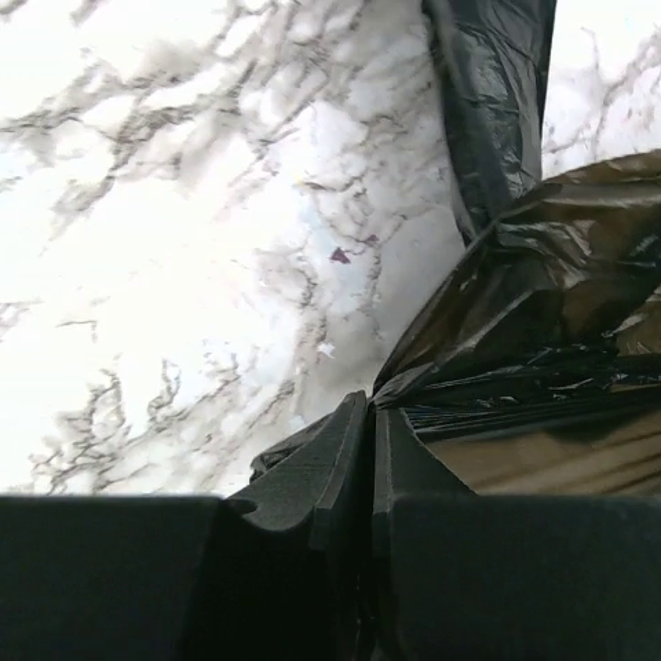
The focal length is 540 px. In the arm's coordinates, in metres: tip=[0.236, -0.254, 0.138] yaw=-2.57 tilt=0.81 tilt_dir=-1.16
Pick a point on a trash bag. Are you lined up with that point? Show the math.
Trash bag: at (489, 47)
Going straight down, the gripper lands at: (343, 356)
Gap right in the picture ~ 0.066 m
Gap up in the picture ~ 0.144 m
Picture right, in the arm's axes = (cos(yaw), sin(yaw)) = (cos(-2.57), sin(-2.57)) = (-0.841, -0.541)
Picture up, in the arm's axes = (-sin(yaw), cos(yaw)) = (0.541, -0.841)
Move = gap right * picture right + gap up * picture up = 0.066 * (-0.841, -0.541) + 0.144 * (0.541, -0.841) = (0.022, -0.157) m
Goal = tip + move = (0.236, -0.254) + (0.022, -0.157) = (0.258, -0.411) m
Distance to move = sqrt(0.022**2 + (-0.157)**2) = 0.159 m
Lined up (within 0.02 m)? 0.159 >= 0.02, so no
